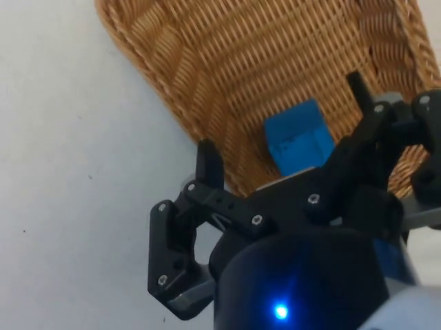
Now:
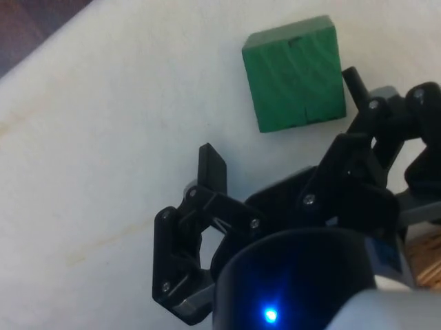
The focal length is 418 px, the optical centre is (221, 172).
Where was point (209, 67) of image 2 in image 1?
out of view
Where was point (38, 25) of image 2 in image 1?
out of view
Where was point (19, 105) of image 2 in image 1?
out of view
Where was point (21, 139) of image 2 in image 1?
out of view
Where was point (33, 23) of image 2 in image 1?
out of view
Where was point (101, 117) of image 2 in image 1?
out of view
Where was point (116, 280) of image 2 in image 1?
out of view
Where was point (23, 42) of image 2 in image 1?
out of view
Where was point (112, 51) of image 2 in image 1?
out of view
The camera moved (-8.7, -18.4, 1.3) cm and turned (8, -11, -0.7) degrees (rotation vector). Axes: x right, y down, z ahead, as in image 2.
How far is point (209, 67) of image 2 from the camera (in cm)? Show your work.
In image 1: out of view, so can't triangulate
Depth ≈ 27.5 cm
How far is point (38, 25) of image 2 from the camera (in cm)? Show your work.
In image 1: out of view, so can't triangulate
Depth ≈ 31.9 cm
